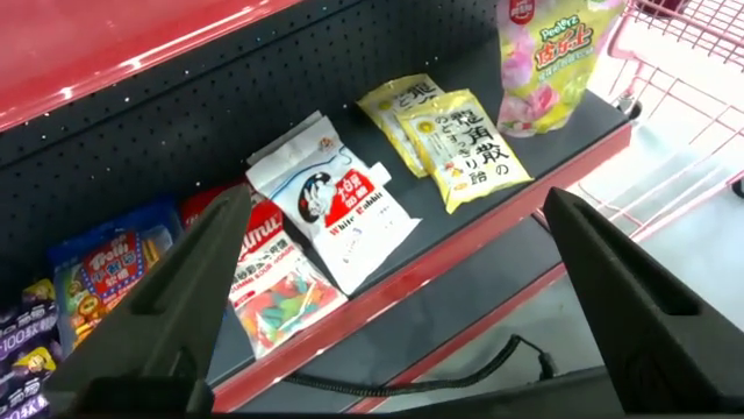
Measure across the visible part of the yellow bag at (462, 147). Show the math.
True size: about 12.4 cm
Endpoints: (425, 168), (495, 130)
Size in the image = sqrt((495 - 425)^2 + (168 - 130)^2) = 80 px
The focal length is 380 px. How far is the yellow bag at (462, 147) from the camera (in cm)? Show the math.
Distance from the camera = focal length * true size / size in the image = 380 * 12.4 / 80 = 58.9 cm
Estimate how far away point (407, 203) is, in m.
0.548
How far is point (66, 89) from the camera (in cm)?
13.4
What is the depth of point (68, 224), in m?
0.525
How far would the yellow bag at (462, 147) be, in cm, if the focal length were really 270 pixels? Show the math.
Distance from the camera = focal length * true size / size in the image = 270 * 12.4 / 80 = 41.9 cm
